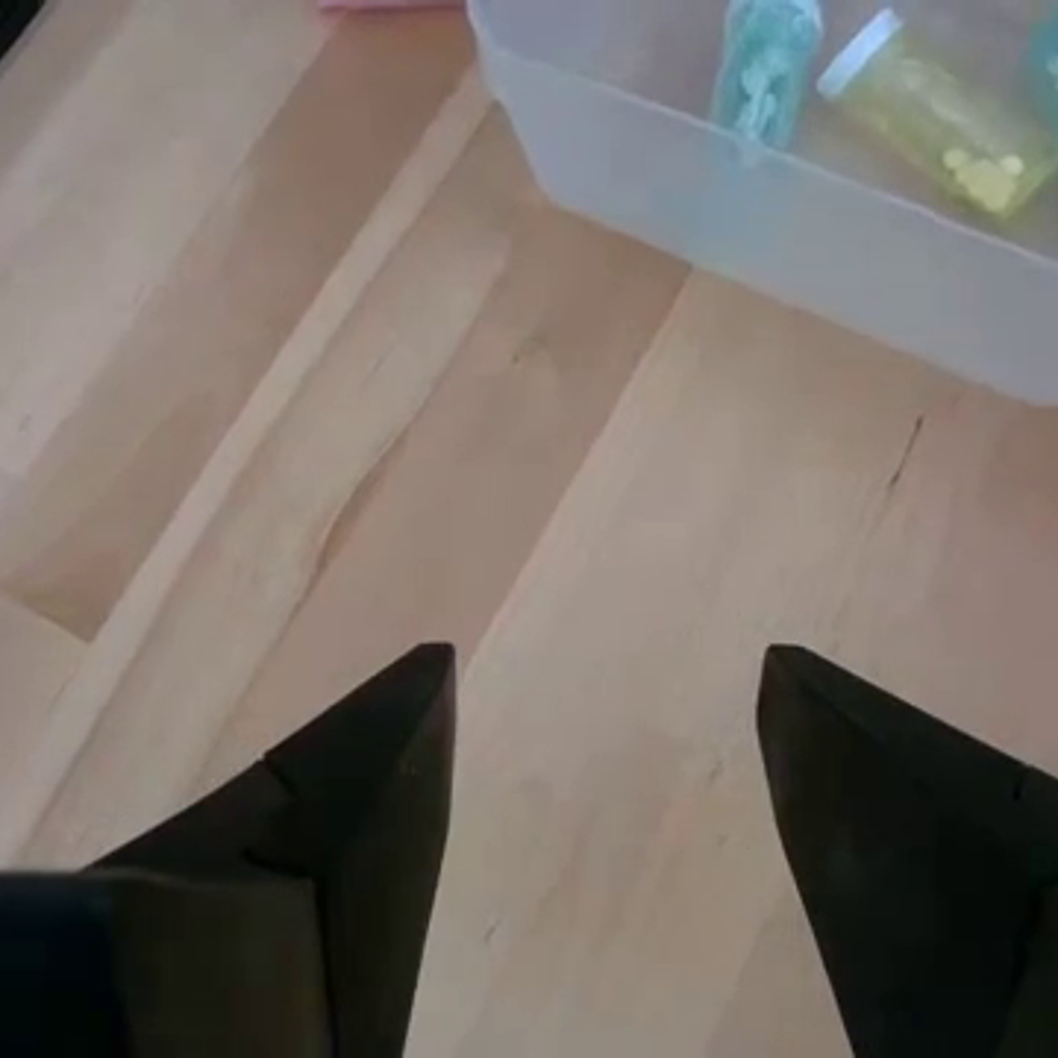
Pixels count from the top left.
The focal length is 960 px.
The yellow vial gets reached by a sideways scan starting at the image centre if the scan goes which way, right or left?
right
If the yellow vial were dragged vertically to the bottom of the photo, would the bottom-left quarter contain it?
no
